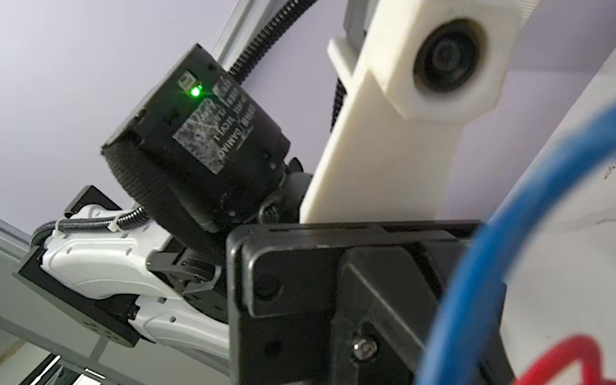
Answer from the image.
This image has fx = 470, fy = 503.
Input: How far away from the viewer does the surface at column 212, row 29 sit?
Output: 0.673 m
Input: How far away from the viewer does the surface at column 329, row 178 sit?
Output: 0.156 m
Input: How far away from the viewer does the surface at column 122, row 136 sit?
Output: 0.205 m
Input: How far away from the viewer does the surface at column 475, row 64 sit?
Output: 0.124 m
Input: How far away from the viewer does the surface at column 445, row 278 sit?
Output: 0.134 m
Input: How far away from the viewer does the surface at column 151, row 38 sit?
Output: 0.684 m
